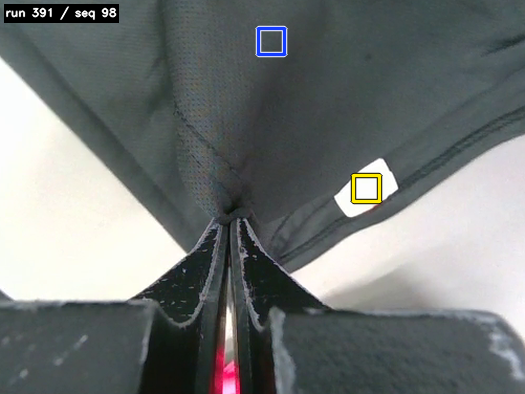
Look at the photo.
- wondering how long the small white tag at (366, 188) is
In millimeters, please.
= 32
